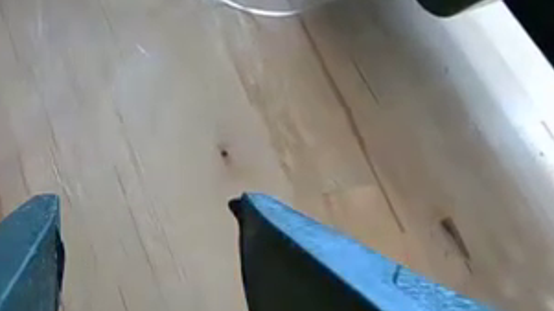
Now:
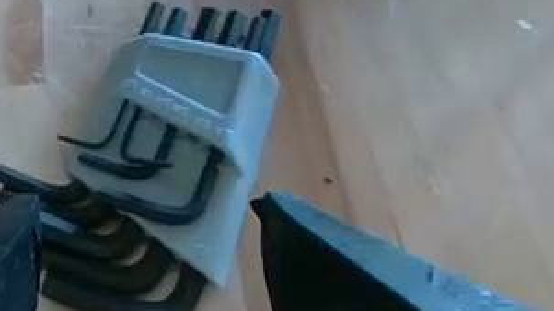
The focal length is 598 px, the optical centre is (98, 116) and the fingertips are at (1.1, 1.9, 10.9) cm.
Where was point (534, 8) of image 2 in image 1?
[148, 36]
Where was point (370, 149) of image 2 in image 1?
[21, 161]
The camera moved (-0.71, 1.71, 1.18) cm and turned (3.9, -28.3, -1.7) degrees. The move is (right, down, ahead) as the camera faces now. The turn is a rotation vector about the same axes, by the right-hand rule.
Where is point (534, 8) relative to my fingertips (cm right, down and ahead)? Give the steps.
In image 1: (148, 36)
Lens distortion: small
With the camera's turn undone = (148, 36) rotated by (-3.9, 28.3, 1.7) degrees = (488, 74)
Parallax in y = 74 - 8 = 66 px
Pixels from centre = 74 - 116 = -42 px
Depth = (focal length * move down - pixels from centre * move ahead) / parallax = (598 * 1.71 - (-42) * 1.18) / 66 = (1022.58 - (-49.56)) / 66 = 1072.14 / 66 = 16.2 cm
Right of the camera = (x - centre x) * depth / focal length = (534 - 98) * 16.2 / 598 = 11.8 cm
Down from the camera = (y - centre y) * depth / focal length = (8 - 116) * 16.2 / 598 = -2.9 cm
Offset = (right, down, depth) - fingertips = (11.8, -2.9, 16.2) - (1.1, 1.9, 10.9) = (10.7, -4.8, 5.3) cm
Would the fingertips close on that exact spot? no
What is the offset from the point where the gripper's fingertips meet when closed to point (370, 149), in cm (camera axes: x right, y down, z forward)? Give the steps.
In image 1: (21, 161)
Lens distortion: small
With the camera's turn undone = (21, 161) rotated by (-3.9, 28.3, 1.7) degrees = (326, 209)
Parallax in y = 209 - 149 = 60 px
Pixels from centre = 209 - 116 = 93 px
Depth = (focal length * move down - pixels from centre * move ahead) / parallax = (598 * 1.71 - 93 * 1.18) / 60 = (1022.58 - 109.74) / 60 = 912.84 / 60 = 15.2 cm
Right of the camera = (x - centre x) * depth / focal length = (370 - 98) * 15.2 / 598 = 6.9 cm
Down from the camera = (y - centre y) * depth / focal length = (149 - 116) * 15.2 / 598 = 0.8 cm
Offset = (right, down, depth) - fingertips = (6.9, 0.8, 15.2) - (1.1, 1.9, 10.9) = (5.8, -1.1, 4.3) cm
Would the fingertips close on that exact spot? no
